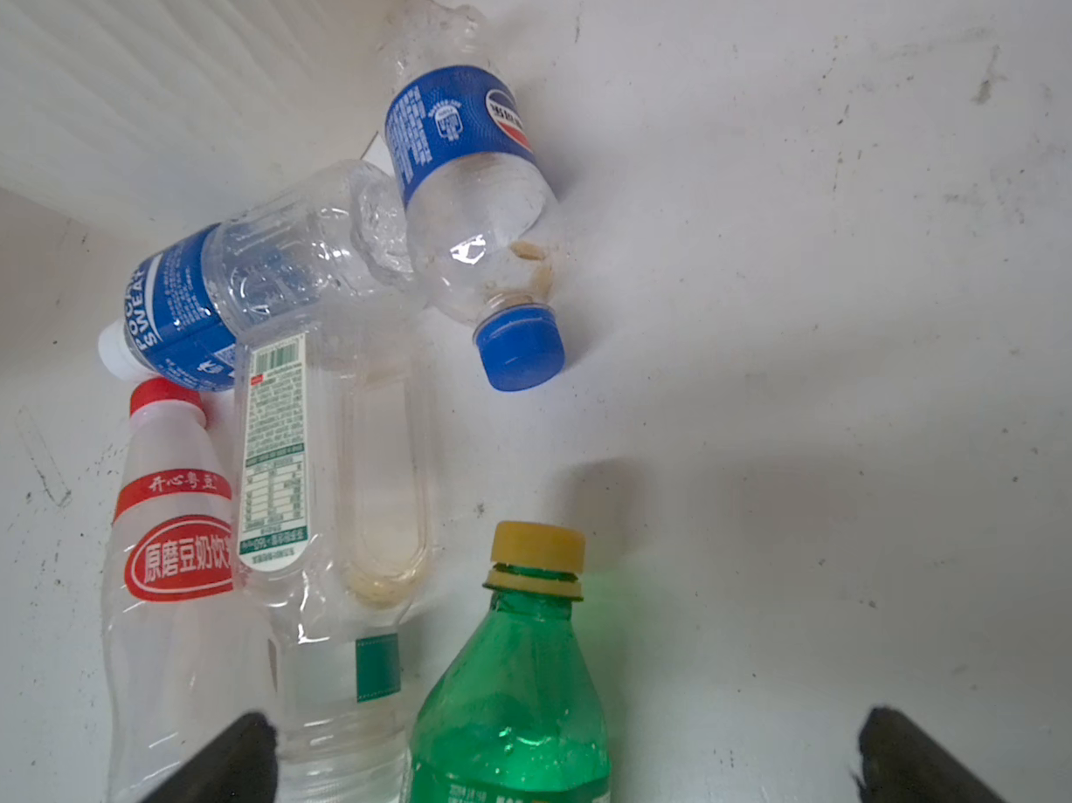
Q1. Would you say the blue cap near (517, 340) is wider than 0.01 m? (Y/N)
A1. Y

